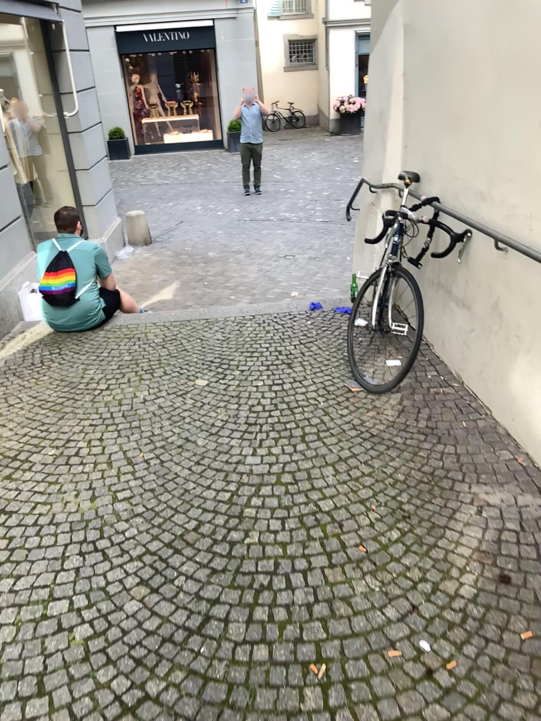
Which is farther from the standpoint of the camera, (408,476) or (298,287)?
(298,287)

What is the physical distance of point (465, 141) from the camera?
2893 millimetres

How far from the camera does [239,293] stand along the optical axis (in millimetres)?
4953

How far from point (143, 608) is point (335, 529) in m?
0.72

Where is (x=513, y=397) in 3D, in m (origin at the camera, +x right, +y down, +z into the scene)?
(1.05, 0.19, 2.60)

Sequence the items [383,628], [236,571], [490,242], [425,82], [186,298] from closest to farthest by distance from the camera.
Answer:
[383,628]
[236,571]
[490,242]
[425,82]
[186,298]

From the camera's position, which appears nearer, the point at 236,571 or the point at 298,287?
the point at 236,571

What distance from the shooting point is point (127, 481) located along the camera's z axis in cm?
258

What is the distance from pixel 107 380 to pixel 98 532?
4.70 ft

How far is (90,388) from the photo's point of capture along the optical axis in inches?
137

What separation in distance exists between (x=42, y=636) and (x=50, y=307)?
2.84m

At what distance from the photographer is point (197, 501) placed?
2.43 metres

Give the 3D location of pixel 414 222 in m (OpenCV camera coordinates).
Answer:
(0.78, -0.70, 3.25)

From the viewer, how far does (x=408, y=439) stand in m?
2.73

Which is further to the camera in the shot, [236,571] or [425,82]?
[425,82]

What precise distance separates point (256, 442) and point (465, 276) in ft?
4.32

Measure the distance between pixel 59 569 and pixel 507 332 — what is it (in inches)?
79.4

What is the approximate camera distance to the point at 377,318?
3.85 m

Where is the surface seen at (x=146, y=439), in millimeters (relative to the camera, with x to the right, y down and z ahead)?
(-592, 418, 2910)

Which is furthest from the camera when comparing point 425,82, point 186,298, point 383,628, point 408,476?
point 186,298

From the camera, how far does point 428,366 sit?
3.48m

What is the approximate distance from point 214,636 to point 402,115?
3.40 metres

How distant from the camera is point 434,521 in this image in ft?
7.21
